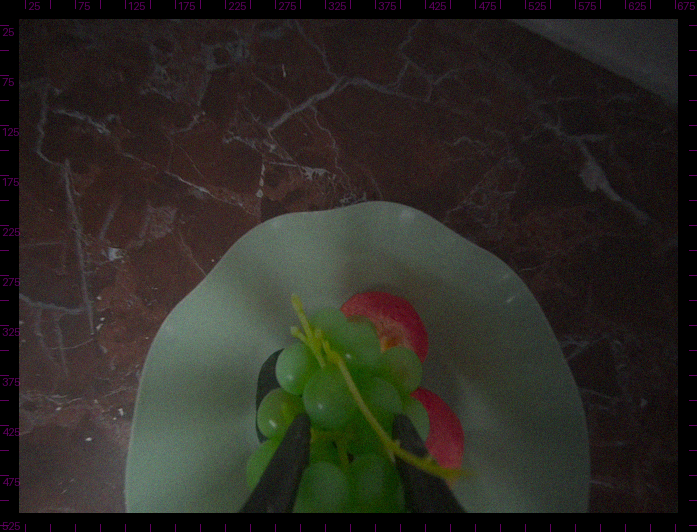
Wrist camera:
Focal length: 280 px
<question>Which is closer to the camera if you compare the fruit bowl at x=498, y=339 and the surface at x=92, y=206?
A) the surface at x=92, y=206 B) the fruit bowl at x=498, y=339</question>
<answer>B) the fruit bowl at x=498, y=339</answer>
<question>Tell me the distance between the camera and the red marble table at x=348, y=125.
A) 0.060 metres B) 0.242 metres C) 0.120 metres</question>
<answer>B) 0.242 metres</answer>
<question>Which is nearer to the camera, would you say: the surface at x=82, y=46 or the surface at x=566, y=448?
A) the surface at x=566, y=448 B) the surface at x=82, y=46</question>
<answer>A) the surface at x=566, y=448</answer>
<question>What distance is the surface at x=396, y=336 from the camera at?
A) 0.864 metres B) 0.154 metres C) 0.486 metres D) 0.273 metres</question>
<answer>B) 0.154 metres</answer>
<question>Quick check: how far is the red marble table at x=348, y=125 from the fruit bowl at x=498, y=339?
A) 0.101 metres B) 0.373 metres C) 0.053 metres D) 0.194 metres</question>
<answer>D) 0.194 metres</answer>
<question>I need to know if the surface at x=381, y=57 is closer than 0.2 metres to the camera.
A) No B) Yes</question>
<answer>A) No</answer>
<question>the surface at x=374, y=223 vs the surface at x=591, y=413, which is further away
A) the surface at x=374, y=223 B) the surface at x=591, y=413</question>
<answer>B) the surface at x=591, y=413</answer>
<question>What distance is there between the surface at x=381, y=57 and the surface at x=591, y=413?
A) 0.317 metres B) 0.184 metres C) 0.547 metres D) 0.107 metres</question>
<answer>A) 0.317 metres</answer>
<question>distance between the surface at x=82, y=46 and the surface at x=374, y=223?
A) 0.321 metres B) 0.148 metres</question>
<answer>A) 0.321 metres</answer>
